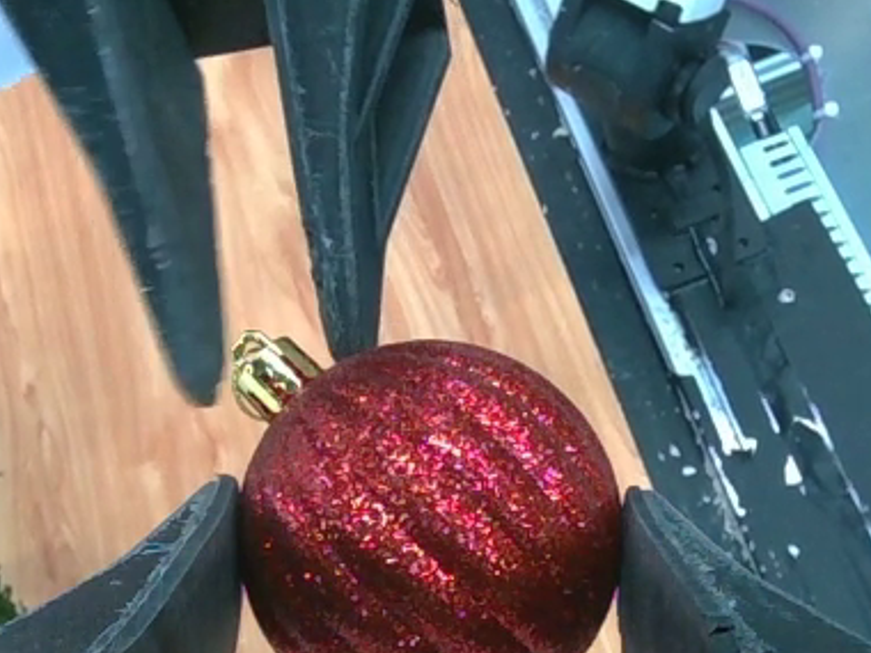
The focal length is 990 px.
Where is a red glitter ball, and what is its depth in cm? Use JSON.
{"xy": [427, 489], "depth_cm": 12.9}
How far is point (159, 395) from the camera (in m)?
0.66
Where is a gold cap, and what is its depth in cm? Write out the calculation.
Position in the image: (271, 374)
Endpoints: (237, 397), (292, 342)
Apparent size = sqrt((292 - 237)^2 + (397 - 342)^2) = 78 px
Actual size ≈ 1.2 cm
Depth = focal length * actual size / apparent size = 990 * 1.2 / 78 = 15.2 cm
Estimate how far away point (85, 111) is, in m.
0.15
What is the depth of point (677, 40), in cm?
48.9
